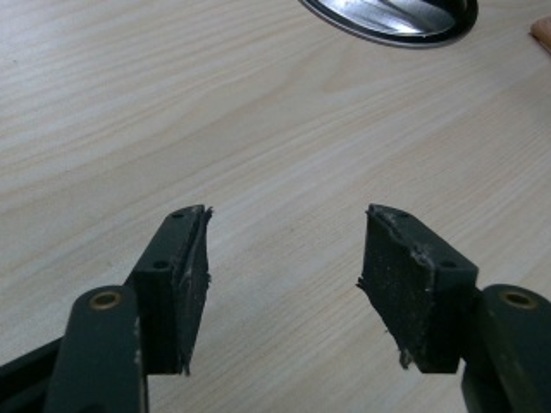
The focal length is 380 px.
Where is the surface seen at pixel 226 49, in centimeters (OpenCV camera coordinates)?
(-2.8, -9.0, 21.3)

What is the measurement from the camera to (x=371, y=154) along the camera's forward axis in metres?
0.197

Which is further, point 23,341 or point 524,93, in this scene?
point 524,93

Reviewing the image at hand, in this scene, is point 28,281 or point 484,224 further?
point 484,224

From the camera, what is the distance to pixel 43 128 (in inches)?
6.47

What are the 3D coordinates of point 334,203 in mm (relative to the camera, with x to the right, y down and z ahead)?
(28, -1, 177)

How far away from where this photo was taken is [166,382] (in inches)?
4.99

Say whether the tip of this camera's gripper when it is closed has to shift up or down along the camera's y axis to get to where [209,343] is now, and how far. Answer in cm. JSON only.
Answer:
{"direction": "down", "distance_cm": 4.3}

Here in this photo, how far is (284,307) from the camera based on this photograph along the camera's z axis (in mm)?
149

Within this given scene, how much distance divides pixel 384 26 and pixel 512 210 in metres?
0.139

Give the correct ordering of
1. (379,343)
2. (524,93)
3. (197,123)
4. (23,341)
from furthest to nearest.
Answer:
1. (524,93)
2. (197,123)
3. (379,343)
4. (23,341)

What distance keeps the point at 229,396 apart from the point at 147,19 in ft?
0.661

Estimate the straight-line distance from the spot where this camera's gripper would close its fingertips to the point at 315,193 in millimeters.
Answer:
67

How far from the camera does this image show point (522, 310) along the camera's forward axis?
6.6 cm

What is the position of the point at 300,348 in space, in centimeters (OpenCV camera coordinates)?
(0.9, 5.4, 14.2)

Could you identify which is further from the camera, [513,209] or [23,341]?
[513,209]

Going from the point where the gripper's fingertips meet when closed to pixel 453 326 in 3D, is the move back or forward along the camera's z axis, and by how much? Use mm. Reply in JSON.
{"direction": "back", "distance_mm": 39}

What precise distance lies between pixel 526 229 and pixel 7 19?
292mm

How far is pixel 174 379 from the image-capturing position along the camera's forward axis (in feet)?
0.420

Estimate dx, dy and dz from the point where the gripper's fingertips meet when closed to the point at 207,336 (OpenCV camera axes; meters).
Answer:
(-0.029, 0.041, 0.023)

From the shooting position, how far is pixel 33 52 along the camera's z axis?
0.602 ft

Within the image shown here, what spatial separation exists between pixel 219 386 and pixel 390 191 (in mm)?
118

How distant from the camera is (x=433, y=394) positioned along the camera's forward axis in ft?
0.473

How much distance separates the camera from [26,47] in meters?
0.184

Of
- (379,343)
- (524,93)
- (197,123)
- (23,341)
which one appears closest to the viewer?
(23,341)

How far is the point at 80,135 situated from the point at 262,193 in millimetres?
88

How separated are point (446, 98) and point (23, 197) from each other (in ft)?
0.759
